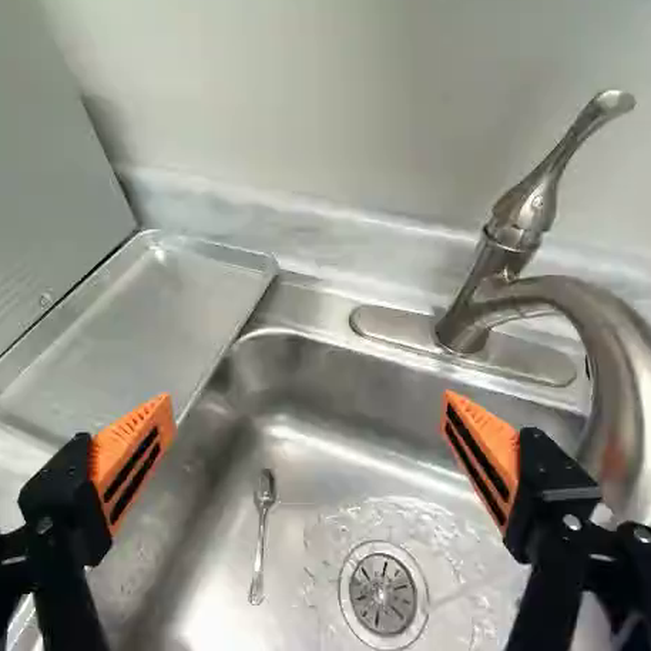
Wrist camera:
Drag the metal tray at pixel 144,329 horizontally toward the nearest side edge of the frame. Which of its sides is at the back, right or left?
right
Which side edge, right or left, could the faucet reach only after the longer sideways trip?
left
